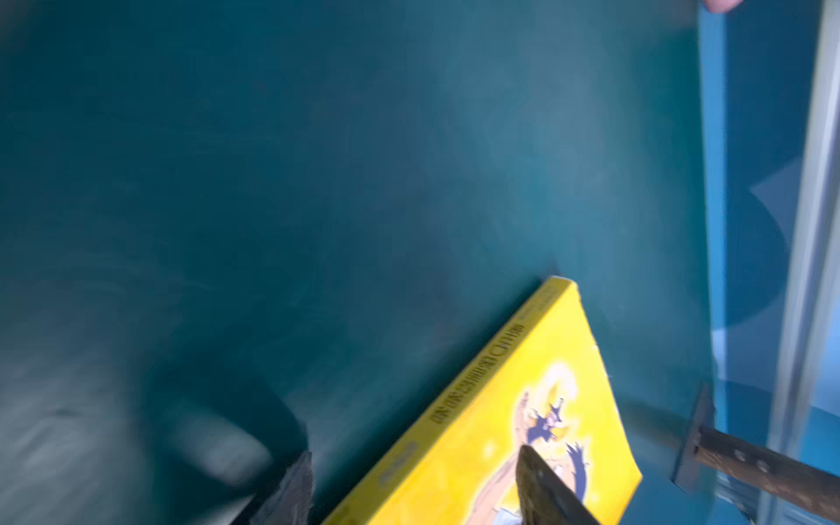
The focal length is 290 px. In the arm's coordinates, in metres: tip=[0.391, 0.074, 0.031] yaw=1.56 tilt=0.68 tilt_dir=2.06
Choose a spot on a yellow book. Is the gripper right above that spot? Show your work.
Yellow book: at (522, 409)
Going straight down, the gripper lands at: (387, 405)
Offset right in the picture ≈ 0.060 m
Offset up in the picture ≈ -0.014 m
Picture right, in the arm's axes = (cos(yaw), sin(yaw)) = (cos(1.56), sin(1.56)) = (0.011, 1.000)
Picture up, in the arm's axes = (-sin(yaw), cos(yaw)) = (-1.000, 0.011)
Move = offset right * picture right + offset up * picture up = 0.060 * (0.011, 1.000) + (-0.014) * (-1.000, 0.011) = (0.015, 0.060) m
New position = tip + move = (0.391, 0.074) + (0.015, 0.060) = (0.406, 0.134) m
Distance to move = sqrt(0.015^2 + 0.060^2) = 0.062 m
Lined up (within 0.02 m)? 0.062 >= 0.02, so no
